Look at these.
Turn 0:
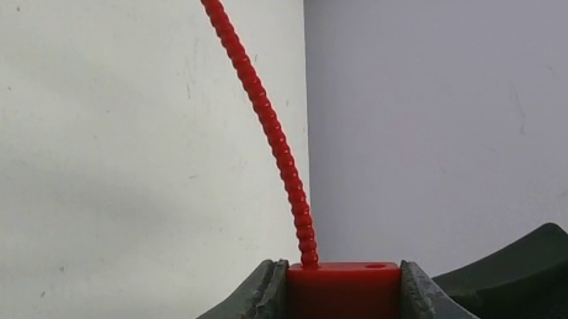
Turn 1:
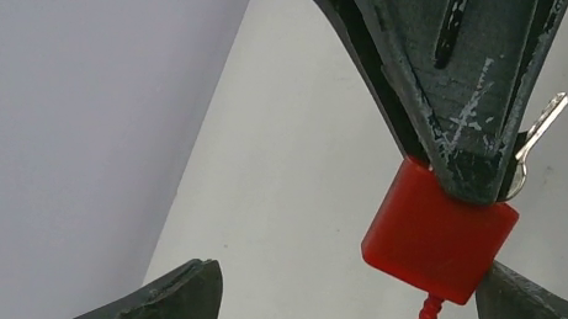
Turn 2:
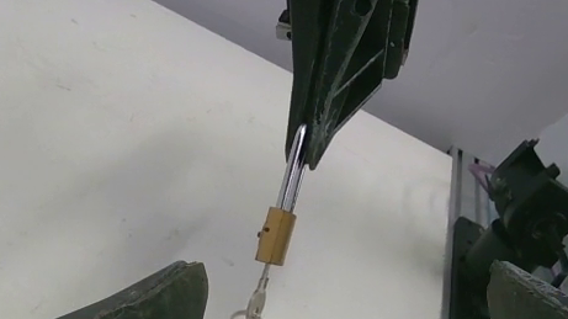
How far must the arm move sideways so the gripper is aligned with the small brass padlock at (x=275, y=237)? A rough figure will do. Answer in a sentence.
The lateral move that lines the hand up with the small brass padlock at (x=275, y=237) is 3 centimeters to the left.

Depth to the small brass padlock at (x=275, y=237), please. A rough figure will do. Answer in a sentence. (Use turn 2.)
Along the camera's viewing axis, the small brass padlock at (x=275, y=237) is 22 centimeters out.

